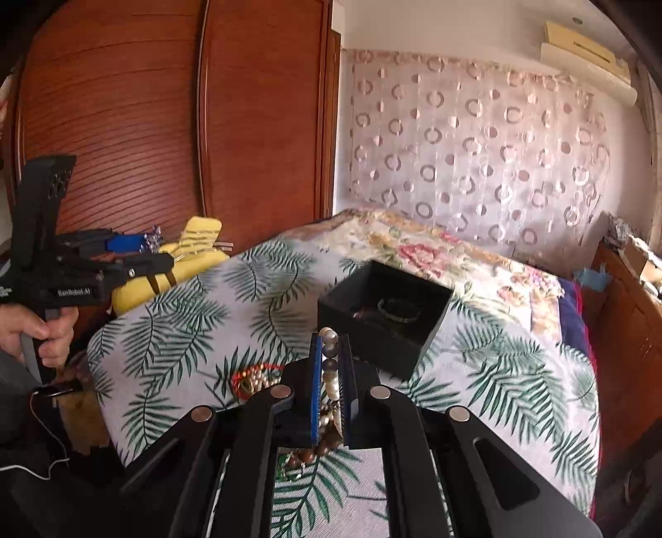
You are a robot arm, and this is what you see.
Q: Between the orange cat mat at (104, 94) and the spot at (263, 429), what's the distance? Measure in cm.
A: no orange cat mat in this image
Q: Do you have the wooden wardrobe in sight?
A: yes
